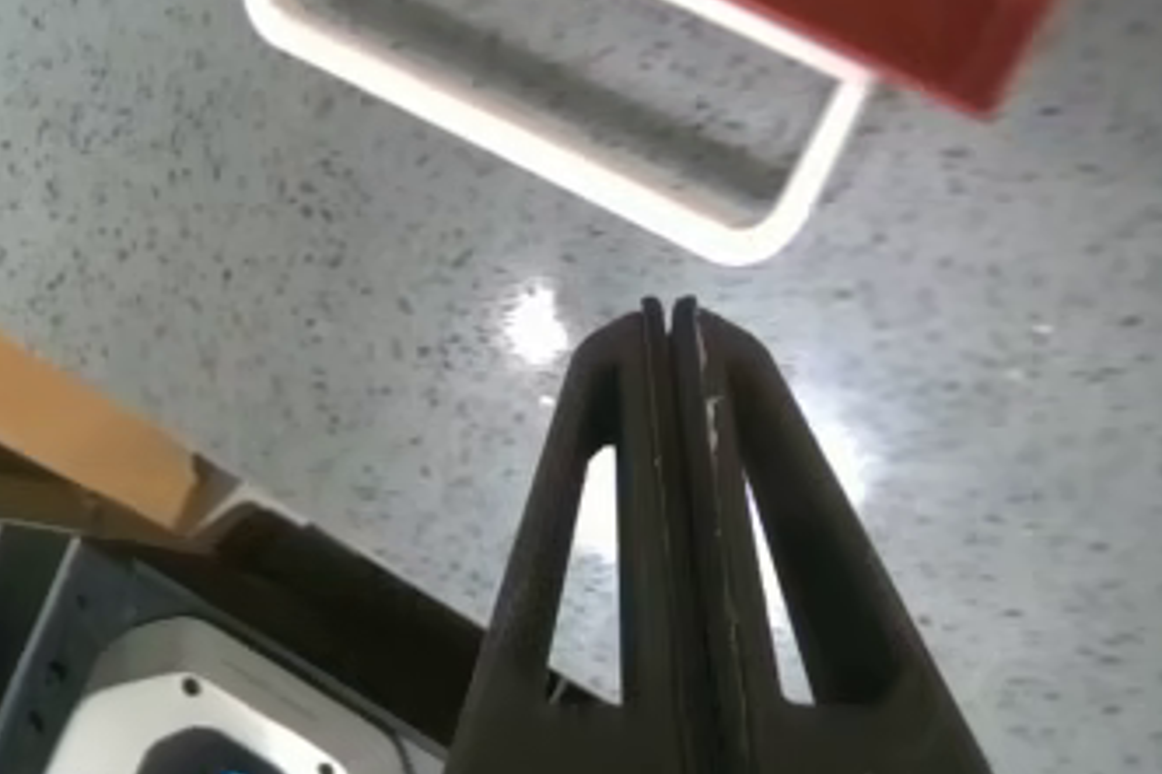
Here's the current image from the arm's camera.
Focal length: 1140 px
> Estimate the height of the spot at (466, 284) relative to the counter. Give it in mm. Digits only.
0
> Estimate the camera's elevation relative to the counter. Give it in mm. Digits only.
300
